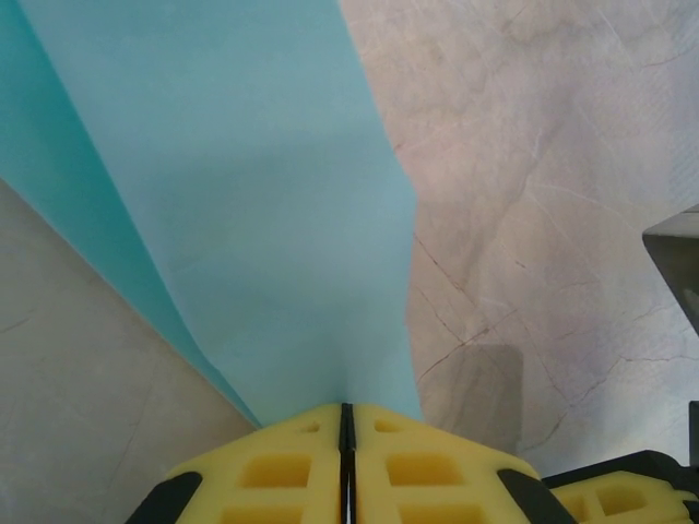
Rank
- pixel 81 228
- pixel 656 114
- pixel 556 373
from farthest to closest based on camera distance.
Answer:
1. pixel 656 114
2. pixel 556 373
3. pixel 81 228

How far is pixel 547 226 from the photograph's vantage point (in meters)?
0.134

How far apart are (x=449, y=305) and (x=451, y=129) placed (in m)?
0.045

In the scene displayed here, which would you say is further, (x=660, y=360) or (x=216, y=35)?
(x=660, y=360)

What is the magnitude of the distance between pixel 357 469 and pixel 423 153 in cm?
7.3

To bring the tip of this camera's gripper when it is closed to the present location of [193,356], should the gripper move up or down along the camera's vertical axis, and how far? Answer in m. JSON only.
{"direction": "up", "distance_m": 0.018}

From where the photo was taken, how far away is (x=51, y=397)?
6.7cm

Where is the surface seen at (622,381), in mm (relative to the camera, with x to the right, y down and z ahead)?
(111, 47, 169)

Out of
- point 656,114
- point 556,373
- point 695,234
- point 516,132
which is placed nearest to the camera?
point 695,234

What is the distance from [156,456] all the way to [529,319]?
0.356 ft

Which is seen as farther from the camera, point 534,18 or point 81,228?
point 534,18

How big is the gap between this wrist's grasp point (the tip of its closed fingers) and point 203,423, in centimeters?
3.0

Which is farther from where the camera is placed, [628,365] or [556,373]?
[628,365]

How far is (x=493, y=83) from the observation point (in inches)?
4.57

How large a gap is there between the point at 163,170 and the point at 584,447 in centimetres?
16.9

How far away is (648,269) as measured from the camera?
0.570 feet

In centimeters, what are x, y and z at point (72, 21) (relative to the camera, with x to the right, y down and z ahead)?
(-4.1, -3.7, 6.5)

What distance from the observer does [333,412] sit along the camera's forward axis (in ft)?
0.271

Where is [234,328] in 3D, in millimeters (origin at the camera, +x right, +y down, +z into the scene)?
(-21, 12, 82)

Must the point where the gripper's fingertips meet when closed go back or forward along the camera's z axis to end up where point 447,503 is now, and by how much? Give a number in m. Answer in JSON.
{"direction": "back", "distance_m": 0.036}

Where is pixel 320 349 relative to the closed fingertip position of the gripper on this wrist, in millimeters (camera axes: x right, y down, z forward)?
(-6, -16, 0)

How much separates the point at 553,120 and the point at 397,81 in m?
0.062

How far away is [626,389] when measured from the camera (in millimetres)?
171

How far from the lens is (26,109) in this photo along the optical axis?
6.3 centimetres

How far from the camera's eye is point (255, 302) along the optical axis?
84 millimetres

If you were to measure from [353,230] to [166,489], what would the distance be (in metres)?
0.059

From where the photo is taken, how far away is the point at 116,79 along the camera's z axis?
6.8 centimetres
